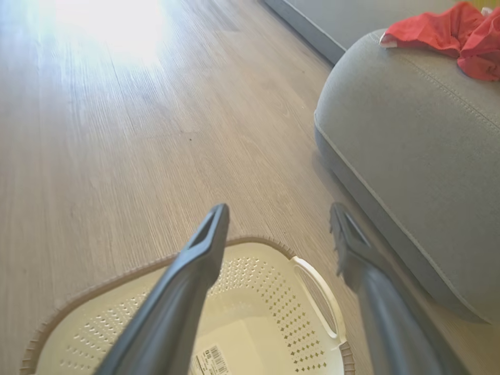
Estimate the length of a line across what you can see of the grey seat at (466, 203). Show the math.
Physical size ≈ 38.8 cm
Endpoints: (442, 303), (497, 82)
Size in pixels = √((497 - 442)² + (303 - 82)²) = 228 px
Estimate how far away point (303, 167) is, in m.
0.683
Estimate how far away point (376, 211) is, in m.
0.539
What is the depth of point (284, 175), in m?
0.644
